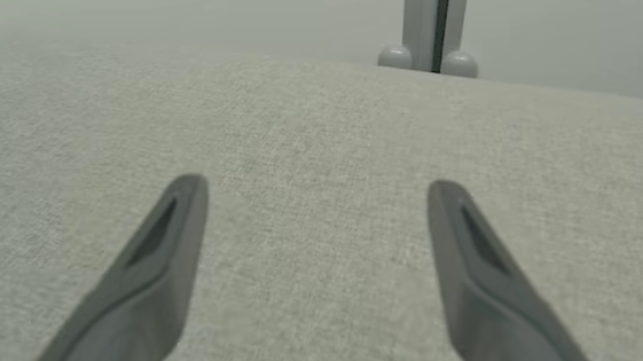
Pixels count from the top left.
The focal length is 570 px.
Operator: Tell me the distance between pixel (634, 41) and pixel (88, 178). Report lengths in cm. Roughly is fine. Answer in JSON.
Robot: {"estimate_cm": 51}
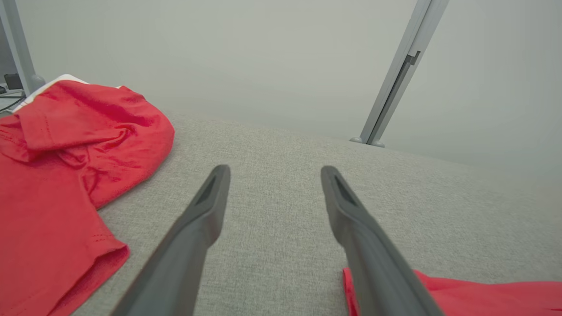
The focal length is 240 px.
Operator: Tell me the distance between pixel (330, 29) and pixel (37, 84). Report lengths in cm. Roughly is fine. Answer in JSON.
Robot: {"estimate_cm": 85}
